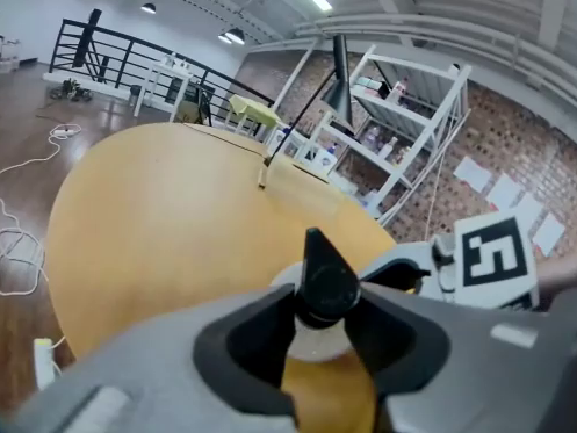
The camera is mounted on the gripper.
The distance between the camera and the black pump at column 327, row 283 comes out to 9.0 centimetres.
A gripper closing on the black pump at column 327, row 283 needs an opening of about 3.2 centimetres.
